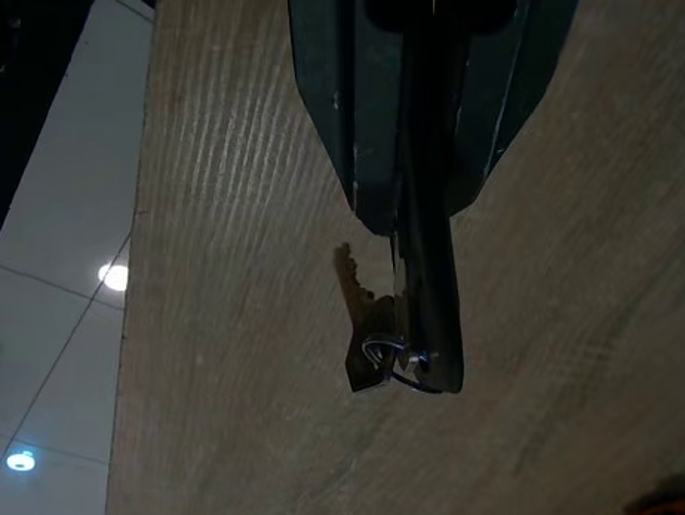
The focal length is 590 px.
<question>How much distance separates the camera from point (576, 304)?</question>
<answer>25.7 cm</answer>
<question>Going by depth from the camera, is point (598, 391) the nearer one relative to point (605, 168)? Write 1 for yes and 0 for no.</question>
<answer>0</answer>
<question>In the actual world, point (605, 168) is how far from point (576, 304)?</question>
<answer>7.4 cm</answer>
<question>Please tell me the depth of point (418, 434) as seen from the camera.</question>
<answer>32.6 cm</answer>
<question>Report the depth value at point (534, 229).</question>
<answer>22.4 cm</answer>
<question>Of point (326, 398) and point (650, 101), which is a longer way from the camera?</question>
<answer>point (326, 398)</answer>
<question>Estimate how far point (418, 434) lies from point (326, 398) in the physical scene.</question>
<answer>6.5 cm</answer>
